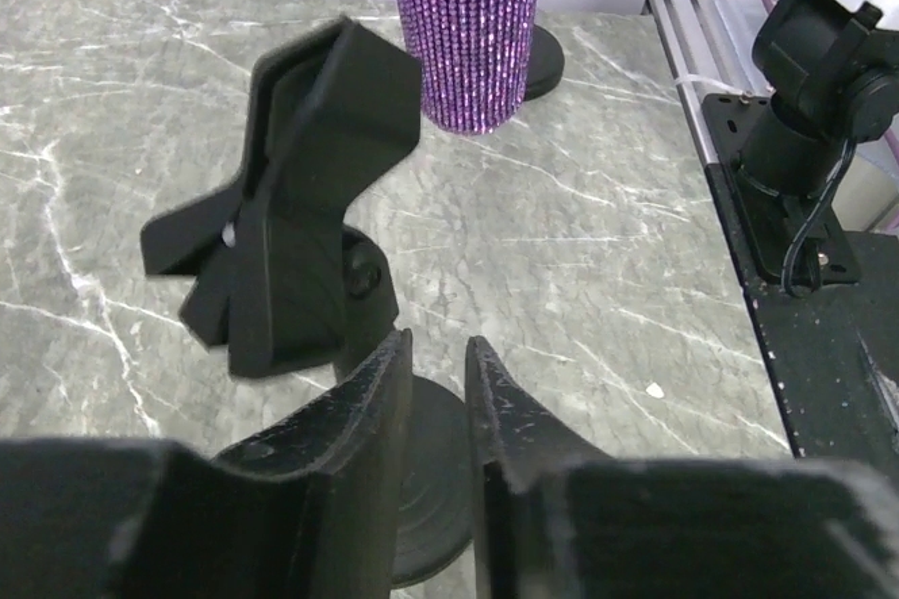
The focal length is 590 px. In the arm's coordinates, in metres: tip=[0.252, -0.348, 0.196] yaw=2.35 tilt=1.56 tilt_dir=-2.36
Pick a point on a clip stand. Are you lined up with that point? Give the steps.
Clip stand: at (289, 302)
Going straight down, the gripper lands at: (446, 531)
Gap right in the picture ≈ -0.031 m
Gap up in the picture ≈ -0.006 m (measured parallel to the ground, though from here the point appears above the landing spot)
Picture right, in the arm's axes = (cos(yaw), sin(yaw)) = (cos(2.35), sin(2.35)) = (-0.703, 0.711)
Picture up, in the arm's axes = (-sin(yaw), cos(yaw)) = (-0.711, -0.703)
Move = gap right * picture right + gap up * picture up = -0.031 * (-0.703, 0.711) + (-0.006) * (-0.711, -0.703) = (0.026, -0.018) m
Goal = tip + move = (0.252, -0.348) + (0.026, -0.018) = (0.278, -0.366) m
Length of the move = sqrt(0.026^2 + (-0.018)^2) = 0.032 m
Lined up (within 0.02 m)? 0.032 >= 0.02, so no
